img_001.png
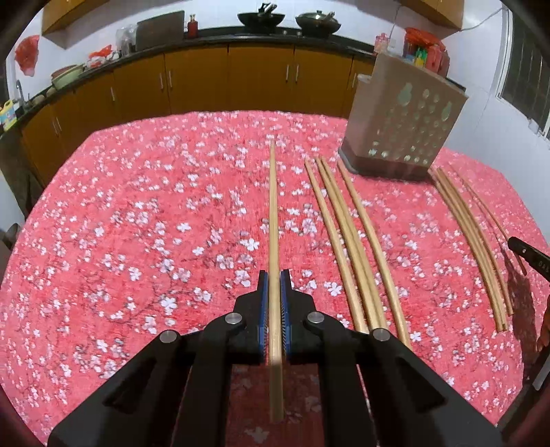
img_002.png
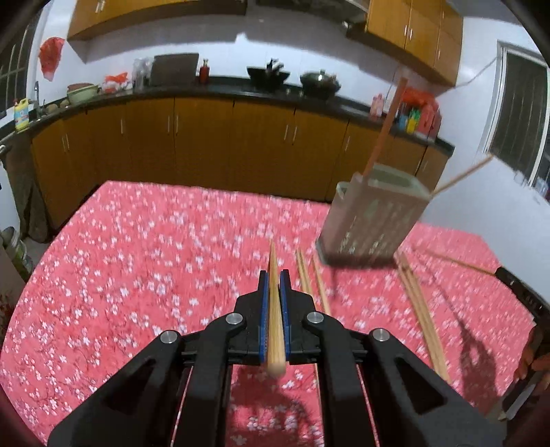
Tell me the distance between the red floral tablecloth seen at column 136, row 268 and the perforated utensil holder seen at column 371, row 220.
~312 mm
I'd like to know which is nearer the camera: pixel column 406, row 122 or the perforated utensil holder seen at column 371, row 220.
the perforated utensil holder seen at column 371, row 220
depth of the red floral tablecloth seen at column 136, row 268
~230 mm
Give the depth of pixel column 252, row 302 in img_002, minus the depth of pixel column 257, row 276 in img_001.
-49 mm
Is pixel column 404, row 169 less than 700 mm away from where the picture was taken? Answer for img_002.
no
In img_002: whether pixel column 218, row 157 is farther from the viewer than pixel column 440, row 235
yes
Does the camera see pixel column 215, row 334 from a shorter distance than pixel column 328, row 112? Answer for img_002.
yes
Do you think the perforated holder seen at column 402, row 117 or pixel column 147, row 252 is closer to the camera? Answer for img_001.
pixel column 147, row 252
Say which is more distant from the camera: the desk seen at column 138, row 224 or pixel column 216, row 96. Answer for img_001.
pixel column 216, row 96
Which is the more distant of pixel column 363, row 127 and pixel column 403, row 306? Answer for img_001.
pixel column 363, row 127
